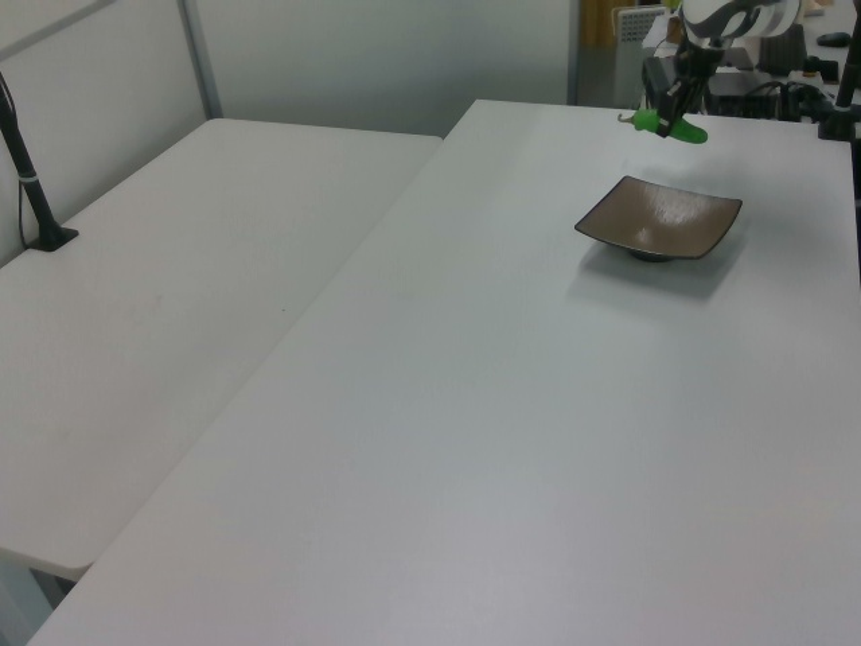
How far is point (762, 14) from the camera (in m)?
1.217
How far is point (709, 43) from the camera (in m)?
1.352
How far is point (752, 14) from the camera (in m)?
1.212
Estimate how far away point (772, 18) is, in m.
1.229
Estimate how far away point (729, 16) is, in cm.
118.9
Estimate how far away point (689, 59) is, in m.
1.387
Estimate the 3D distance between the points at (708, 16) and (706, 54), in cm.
17.3
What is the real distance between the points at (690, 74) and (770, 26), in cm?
17.5
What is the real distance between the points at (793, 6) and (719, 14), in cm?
13.1
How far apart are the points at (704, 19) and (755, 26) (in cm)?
8.5
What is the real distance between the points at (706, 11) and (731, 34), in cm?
6.3
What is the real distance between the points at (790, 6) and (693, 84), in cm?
23.0
